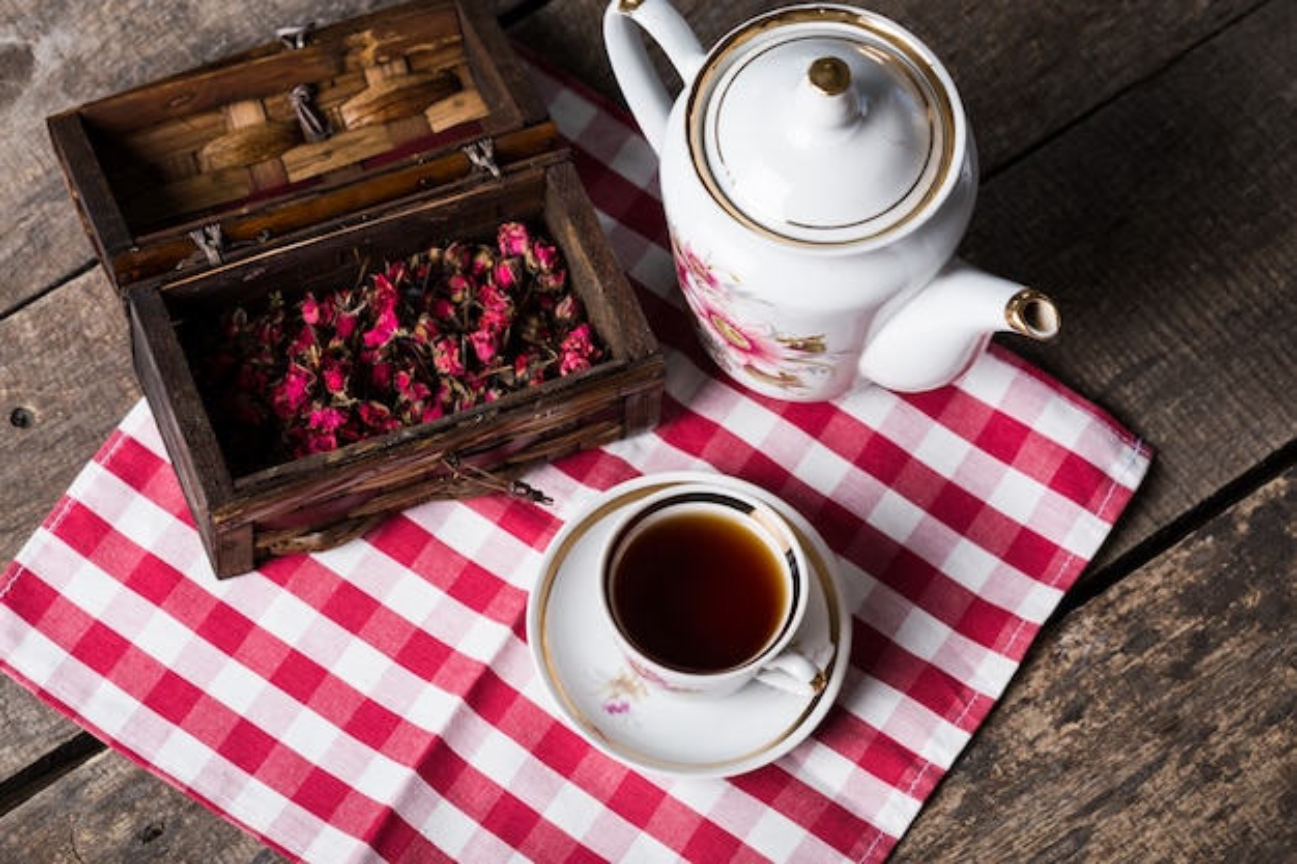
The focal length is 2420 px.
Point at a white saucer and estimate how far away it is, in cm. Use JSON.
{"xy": [655, 713], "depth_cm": 102.6}
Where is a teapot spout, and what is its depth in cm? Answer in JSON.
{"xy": [952, 328], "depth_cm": 96.0}
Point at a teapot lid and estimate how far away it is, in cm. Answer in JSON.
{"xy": [825, 125], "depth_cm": 90.8}
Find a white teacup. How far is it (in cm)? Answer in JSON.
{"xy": [707, 593], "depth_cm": 101.1}
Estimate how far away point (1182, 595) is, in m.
1.073
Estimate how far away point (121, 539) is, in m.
1.057
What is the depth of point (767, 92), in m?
0.930
